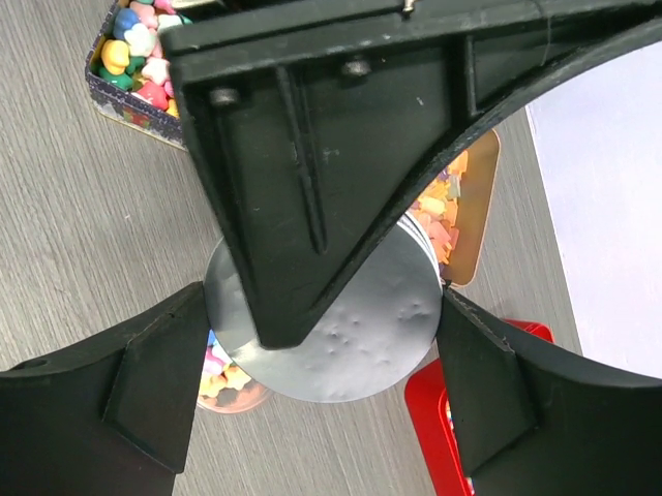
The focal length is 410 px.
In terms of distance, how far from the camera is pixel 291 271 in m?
0.112

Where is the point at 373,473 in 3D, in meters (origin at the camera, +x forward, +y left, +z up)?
(0.408, -0.042, -0.230)

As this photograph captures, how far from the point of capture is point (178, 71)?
76mm

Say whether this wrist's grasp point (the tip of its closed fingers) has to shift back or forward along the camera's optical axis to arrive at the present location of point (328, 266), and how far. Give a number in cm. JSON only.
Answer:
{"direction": "back", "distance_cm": 3.8}

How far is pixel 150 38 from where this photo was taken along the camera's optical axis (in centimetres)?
30.3

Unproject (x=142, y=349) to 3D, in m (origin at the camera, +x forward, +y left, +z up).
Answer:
(0.090, 0.043, -0.023)

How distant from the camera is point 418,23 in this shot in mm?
75

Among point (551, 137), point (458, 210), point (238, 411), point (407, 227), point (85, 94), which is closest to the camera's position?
point (407, 227)

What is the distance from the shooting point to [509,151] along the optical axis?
53.7 cm

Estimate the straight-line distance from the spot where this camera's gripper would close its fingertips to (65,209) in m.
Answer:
0.246

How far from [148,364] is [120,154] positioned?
0.271 meters

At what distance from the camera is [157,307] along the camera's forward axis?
0.381 ft

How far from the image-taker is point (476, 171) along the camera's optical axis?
46.3 cm

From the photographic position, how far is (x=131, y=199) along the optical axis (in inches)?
12.43

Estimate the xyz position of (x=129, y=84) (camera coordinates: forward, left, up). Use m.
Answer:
(0.306, 0.155, 0.125)

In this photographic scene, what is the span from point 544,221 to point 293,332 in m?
0.542

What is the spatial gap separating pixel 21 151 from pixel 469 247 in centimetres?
40.1

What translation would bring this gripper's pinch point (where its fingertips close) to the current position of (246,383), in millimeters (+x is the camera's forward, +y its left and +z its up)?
(199, 71, -100)

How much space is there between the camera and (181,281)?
33.0 cm

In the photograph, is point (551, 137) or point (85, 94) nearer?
point (85, 94)

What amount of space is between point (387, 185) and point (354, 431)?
36.1 cm

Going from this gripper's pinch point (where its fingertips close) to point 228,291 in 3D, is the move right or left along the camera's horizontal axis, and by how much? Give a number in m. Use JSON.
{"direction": "left", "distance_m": 0.032}

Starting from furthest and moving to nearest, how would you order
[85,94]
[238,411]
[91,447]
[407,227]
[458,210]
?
[458,210], [238,411], [85,94], [407,227], [91,447]

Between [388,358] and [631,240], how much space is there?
503 millimetres

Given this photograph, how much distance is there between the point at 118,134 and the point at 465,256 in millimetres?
345

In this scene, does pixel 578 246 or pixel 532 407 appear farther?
pixel 578 246
